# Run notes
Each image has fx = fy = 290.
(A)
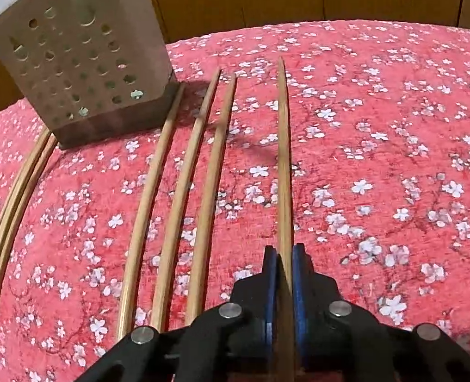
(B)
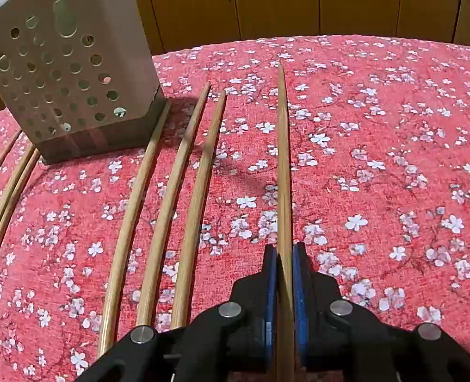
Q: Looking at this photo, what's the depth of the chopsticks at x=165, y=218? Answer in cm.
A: 16
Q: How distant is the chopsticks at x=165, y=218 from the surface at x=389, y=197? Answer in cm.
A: 12
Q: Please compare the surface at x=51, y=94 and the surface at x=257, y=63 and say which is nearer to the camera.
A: surface at x=51, y=94
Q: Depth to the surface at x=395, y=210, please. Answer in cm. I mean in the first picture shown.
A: 13
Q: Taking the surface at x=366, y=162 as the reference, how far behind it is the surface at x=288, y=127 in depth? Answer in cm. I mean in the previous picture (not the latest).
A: 3
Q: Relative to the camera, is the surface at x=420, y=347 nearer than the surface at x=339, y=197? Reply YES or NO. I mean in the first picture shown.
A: YES.
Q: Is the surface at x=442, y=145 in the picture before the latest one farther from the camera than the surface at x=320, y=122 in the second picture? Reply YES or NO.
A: NO.
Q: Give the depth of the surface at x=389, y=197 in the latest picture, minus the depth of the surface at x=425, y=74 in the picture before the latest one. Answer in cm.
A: -6
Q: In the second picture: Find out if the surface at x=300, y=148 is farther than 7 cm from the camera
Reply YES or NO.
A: YES.
